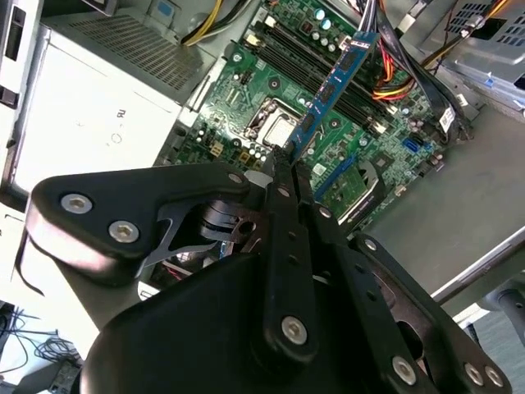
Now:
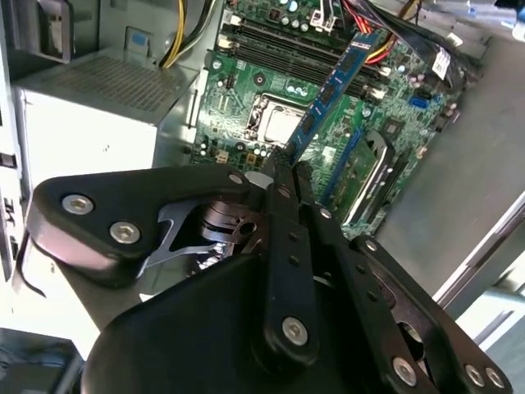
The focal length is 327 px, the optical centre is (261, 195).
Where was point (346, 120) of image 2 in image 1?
[343, 144]
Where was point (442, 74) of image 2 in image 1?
[446, 128]
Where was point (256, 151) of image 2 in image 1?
[251, 151]
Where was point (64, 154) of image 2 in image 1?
[73, 108]
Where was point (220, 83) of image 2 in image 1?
[236, 76]
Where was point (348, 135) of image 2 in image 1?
[341, 158]
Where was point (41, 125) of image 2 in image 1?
[57, 71]
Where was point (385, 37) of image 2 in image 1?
[404, 80]
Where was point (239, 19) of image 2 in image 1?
[274, 21]
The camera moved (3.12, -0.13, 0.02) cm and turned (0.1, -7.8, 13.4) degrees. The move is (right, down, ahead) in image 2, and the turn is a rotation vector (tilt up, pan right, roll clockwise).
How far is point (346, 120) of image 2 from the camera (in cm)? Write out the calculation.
Same point in image 1: (343, 144)
Lens distortion: small
Without the rotation = (343, 144) rotated by (-0.1, 7.8, -13.4) degrees = (377, 119)
Parallax in x = 377 - 346 = 31 px
Pixels from centre = 377 - 261 = 116 px
Depth = (focal length × move right - pixels from centre × move ahead) / parallax = (327 × 3.12 - 116 × 0.02) / 31 = (1020.24 - 2.32) / 31 = 1017.92 / 31 = 32.8 cm
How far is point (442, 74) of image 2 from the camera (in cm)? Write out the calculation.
Same point in image 1: (446, 128)
Lens distortion: small
Without the rotation = (446, 128) rotated by (-0.1, 7.8, -13.4) degrees = (486, 72)
Parallax in x = 486 - 442 = 44 px
Pixels from centre = 486 - 261 = 225 px
Depth = (focal length × move right - pixels from centre × move ahead) / parallax = (327 × 3.12 - 225 × 0.02) / 44 = (1020.24 - 4.5) / 44 = 1015.74 / 44 = 23.1 cm
